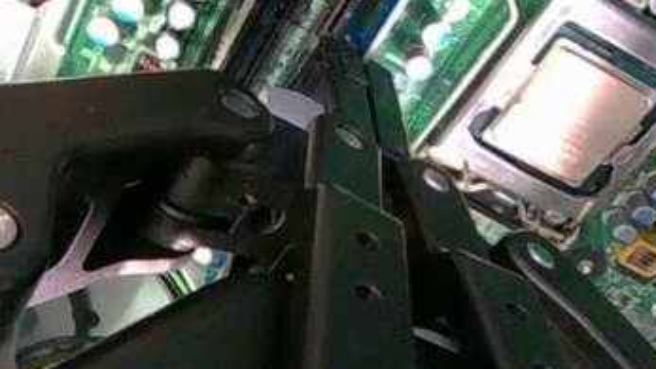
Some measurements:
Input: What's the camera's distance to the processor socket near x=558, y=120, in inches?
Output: 7.3 in.
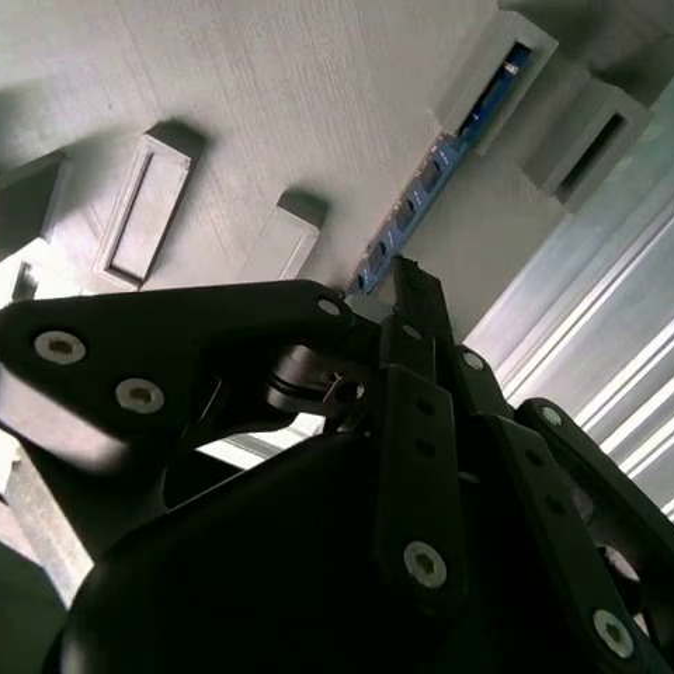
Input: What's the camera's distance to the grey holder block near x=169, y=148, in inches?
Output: 6.9 in.
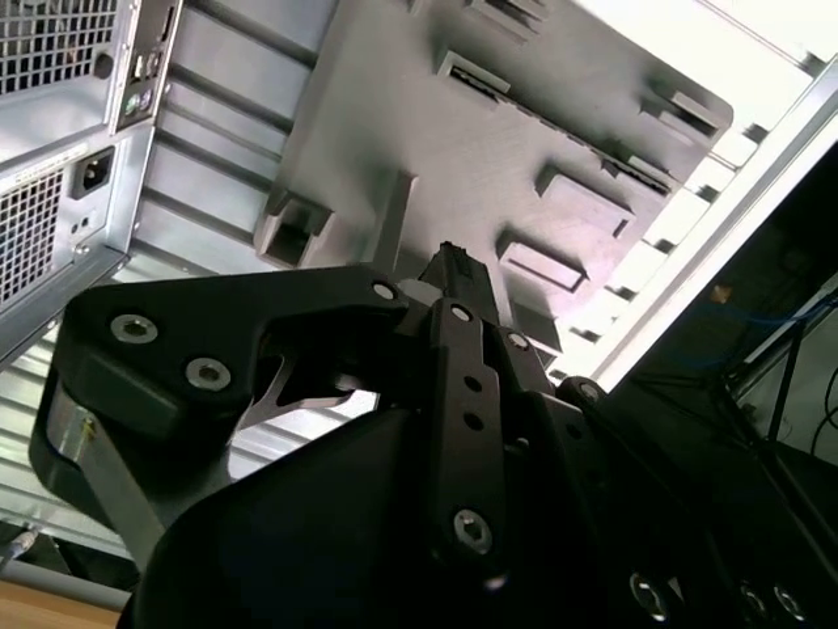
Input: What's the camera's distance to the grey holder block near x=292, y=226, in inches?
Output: 12.5 in.
